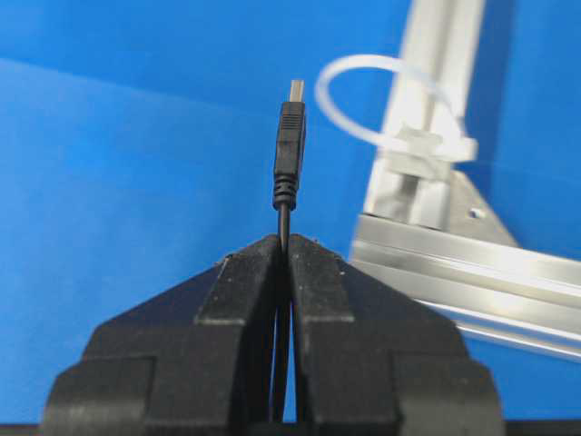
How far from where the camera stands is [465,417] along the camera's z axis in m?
0.068

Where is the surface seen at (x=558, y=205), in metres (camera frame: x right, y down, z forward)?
(0.115, -0.009, 0.249)

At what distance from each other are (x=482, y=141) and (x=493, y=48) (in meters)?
0.054

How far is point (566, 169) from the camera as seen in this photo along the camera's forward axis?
256mm

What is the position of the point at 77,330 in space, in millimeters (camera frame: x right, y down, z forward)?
(-82, 41, 232)

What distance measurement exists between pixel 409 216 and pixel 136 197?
0.116m

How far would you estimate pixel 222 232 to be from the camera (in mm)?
248

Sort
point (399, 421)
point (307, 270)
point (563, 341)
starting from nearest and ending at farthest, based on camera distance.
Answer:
point (399, 421)
point (307, 270)
point (563, 341)

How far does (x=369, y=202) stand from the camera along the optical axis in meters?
0.225

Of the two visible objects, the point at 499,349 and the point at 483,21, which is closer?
the point at 499,349

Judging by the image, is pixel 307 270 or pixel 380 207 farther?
pixel 380 207

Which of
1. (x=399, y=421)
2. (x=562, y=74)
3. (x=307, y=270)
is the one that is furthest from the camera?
(x=562, y=74)

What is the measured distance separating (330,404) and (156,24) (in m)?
0.261

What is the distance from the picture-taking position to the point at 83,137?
0.268 metres

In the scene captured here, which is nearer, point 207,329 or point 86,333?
point 207,329

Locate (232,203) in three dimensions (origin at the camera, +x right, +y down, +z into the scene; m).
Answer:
(-0.023, -0.010, 0.254)

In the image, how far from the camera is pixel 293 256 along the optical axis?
0.130 m

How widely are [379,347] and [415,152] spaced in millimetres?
153

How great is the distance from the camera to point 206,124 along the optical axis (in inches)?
10.64

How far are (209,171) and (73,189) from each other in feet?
0.195

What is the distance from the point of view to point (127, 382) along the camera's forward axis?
0.259ft

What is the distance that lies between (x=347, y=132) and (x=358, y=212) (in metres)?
0.040

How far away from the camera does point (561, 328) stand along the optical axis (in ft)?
0.675
